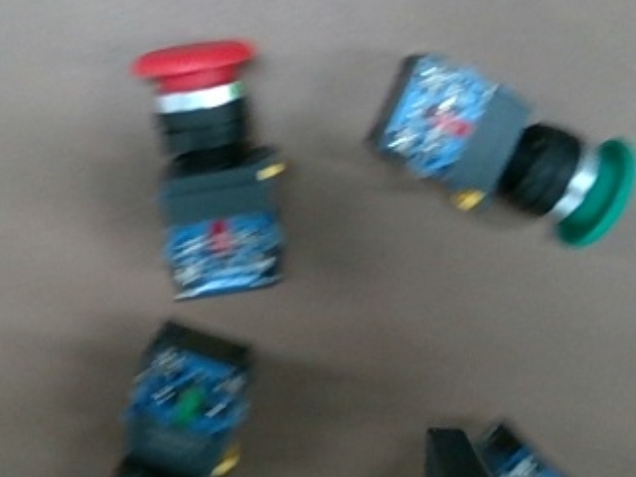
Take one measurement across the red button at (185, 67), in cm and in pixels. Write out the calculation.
True span ≈ 3.6 cm
Endpoints: (138, 75), (249, 58)
Span in the image = sqrt((249 - 138)^2 + (75 - 58)^2) = 112 px
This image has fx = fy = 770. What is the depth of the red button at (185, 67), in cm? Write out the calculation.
Distance = focal length * true span / span in the image = 770 * 3.6 / 112 = 24.8 cm
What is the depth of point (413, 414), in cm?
28.0
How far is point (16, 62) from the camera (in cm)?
25.8
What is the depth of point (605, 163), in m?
0.241
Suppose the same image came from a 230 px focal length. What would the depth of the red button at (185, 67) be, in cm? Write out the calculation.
Distance = focal length * true span / span in the image = 230 * 3.6 / 112 = 7.4 cm
